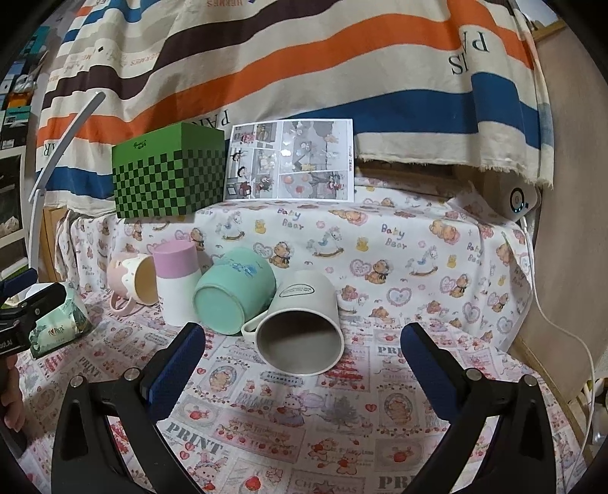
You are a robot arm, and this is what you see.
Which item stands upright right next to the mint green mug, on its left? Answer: A white tumbler with a pink top stands to the left of the mint green mug.
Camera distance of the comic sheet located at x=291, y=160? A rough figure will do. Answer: 15 inches
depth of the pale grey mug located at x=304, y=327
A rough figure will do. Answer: 12 inches
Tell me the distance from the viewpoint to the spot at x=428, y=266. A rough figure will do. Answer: 11 inches
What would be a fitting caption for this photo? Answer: A gripper faces a group of mugs and a tumbler on a table covered with printed cloth.
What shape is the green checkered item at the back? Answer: A rectangular box
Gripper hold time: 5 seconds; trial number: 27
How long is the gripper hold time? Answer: The gripper hold time is 5 seconds.
